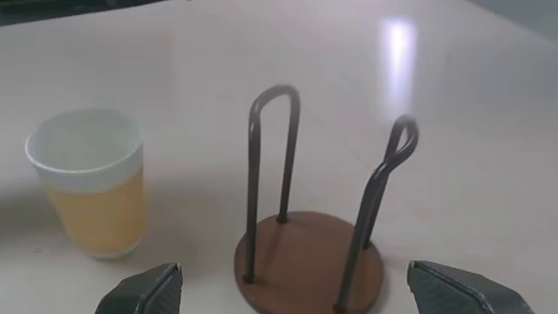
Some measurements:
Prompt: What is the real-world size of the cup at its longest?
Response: I'd guess 10.2 cm.

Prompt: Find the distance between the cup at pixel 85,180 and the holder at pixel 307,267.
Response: 15.6 cm

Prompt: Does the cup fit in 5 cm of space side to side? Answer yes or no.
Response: No.

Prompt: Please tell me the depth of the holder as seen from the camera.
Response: Somewhere near 34.1 cm.

